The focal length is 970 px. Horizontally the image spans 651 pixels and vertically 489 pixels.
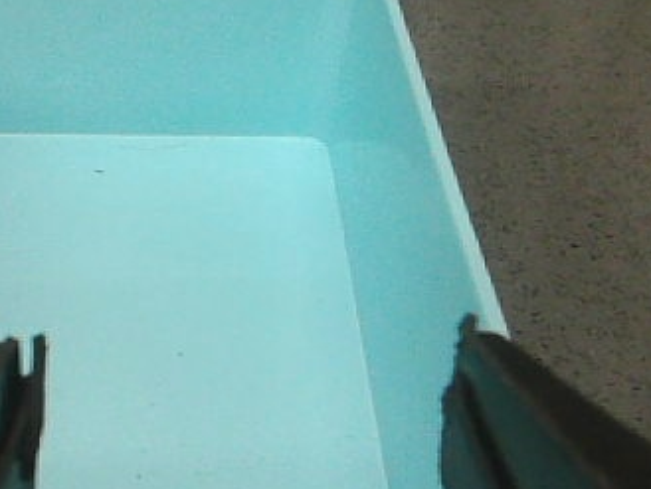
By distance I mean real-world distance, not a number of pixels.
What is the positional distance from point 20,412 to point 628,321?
0.309m

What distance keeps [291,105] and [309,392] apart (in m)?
0.149

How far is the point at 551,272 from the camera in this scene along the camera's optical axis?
39.8cm

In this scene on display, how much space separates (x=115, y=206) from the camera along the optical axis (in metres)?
0.396

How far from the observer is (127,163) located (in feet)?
1.371

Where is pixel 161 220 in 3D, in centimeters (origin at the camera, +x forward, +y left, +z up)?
(39.3, 6.7, 1.0)

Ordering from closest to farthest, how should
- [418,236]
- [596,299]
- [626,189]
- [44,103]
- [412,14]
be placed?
[418,236] → [596,299] → [44,103] → [626,189] → [412,14]

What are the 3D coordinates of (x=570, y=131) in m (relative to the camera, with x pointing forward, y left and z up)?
(0.473, -0.116, 0.054)

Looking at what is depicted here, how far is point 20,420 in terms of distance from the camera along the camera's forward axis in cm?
10.9

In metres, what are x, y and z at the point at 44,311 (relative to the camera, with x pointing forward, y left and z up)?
(0.350, 0.103, -0.025)

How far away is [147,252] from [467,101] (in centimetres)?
19.2

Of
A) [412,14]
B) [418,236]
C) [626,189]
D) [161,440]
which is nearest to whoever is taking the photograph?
[418,236]

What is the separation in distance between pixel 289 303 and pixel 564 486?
0.278 meters

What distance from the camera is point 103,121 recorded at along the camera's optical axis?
1.400 ft

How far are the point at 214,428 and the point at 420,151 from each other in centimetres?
11.3

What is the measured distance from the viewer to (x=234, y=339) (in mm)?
350

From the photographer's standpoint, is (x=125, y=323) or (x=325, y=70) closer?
(x=125, y=323)

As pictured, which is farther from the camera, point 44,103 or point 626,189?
point 626,189

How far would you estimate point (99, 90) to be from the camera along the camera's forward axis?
41.5 cm

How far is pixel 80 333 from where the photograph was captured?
0.345 metres

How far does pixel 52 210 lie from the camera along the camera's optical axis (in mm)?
391

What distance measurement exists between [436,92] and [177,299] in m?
0.196

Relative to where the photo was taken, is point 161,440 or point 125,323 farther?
point 125,323
